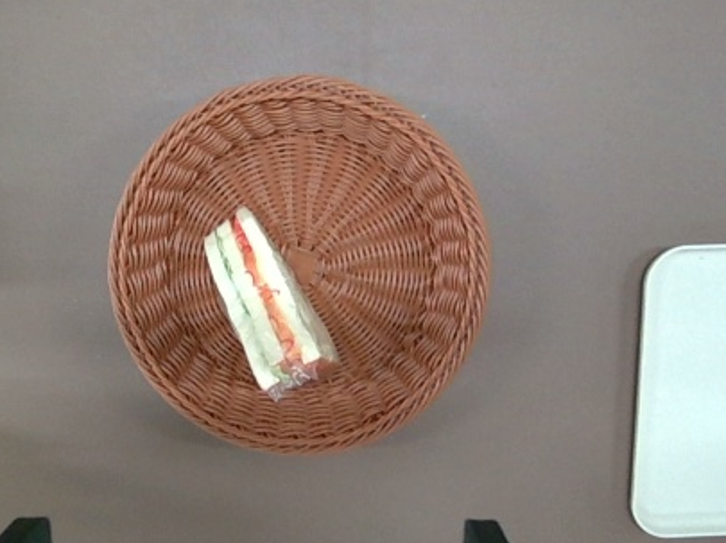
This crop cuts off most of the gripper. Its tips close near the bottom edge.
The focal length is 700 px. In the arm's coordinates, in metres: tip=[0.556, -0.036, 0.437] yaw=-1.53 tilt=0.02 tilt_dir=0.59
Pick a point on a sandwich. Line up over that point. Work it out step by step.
Sandwich: at (269, 307)
Where the gripper would land: (299, 308)
Offset right in the image ≈ -0.021 m
Offset up in the image ≈ 0.001 m
Image right, in the arm's axes = (cos(yaw), sin(yaw)) = (cos(-1.53), sin(-1.53)) = (0.041, -0.999)
Image up, in the arm's axes = (-sin(yaw), cos(yaw)) = (0.999, 0.041)
Move = offset right × image right + offset up × image up = -0.021 × (0.041, -0.999) + 0.001 × (0.999, 0.041) = (0.000, 0.021) m
New position = tip + move = (0.556, -0.036) + (0.000, 0.021) = (0.556, -0.015) m
Distance to move = √(0.000² + 0.021²) = 0.021 m
Lined up before the move (within 0.02 m)? 0.021 ≥ 0.02, so no
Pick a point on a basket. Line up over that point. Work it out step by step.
Basket: at (398, 210)
Where the gripper would land: (299, 308)
Offset right in the image ≈ 0.080 m
Offset up in the image ≈ 0.067 m
Image right, in the arm's axes = (cos(yaw), sin(yaw)) = (cos(-1.53), sin(-1.53)) = (0.041, -0.999)
Image up, in the arm's axes = (-sin(yaw), cos(yaw)) = (0.999, 0.041)
Move = offset right × image right + offset up × image up = 0.080 × (0.041, -0.999) + 0.067 × (0.999, 0.041) = (0.070, -0.077) m
New position = tip + move = (0.556, -0.036) + (0.070, -0.077) = (0.626, -0.113) m
Distance to move = √(0.070² + (-0.077)²) = 0.104 m
Lined up before the move (within 0.02 m)? 0.104 ≥ 0.02, so no
